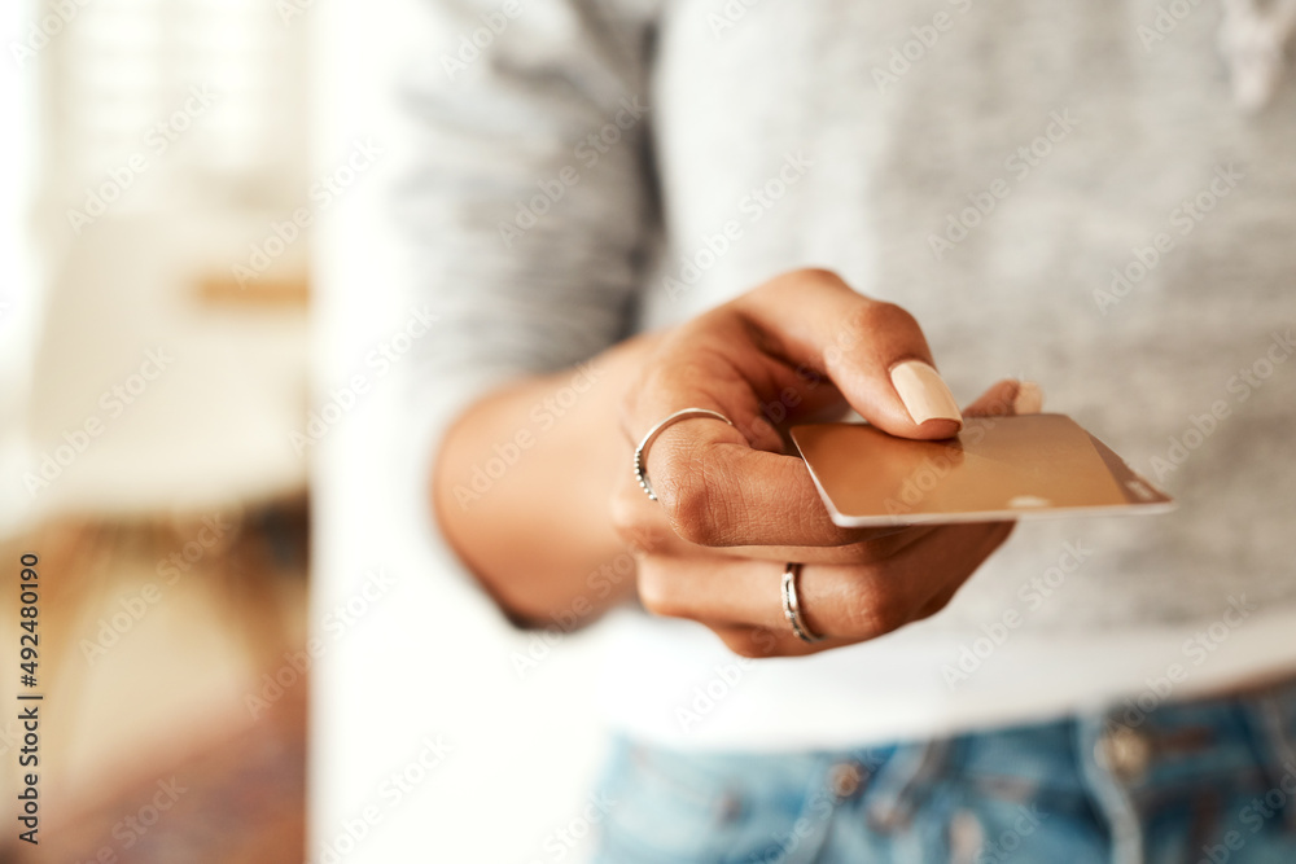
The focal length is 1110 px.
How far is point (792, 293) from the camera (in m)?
0.266
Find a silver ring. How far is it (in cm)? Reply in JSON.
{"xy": [660, 430], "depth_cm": 24.1}
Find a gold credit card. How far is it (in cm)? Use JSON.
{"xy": [971, 472], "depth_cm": 22.2}
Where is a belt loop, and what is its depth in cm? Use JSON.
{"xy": [903, 784], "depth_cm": 39.9}
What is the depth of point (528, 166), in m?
0.451
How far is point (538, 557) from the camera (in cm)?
39.7
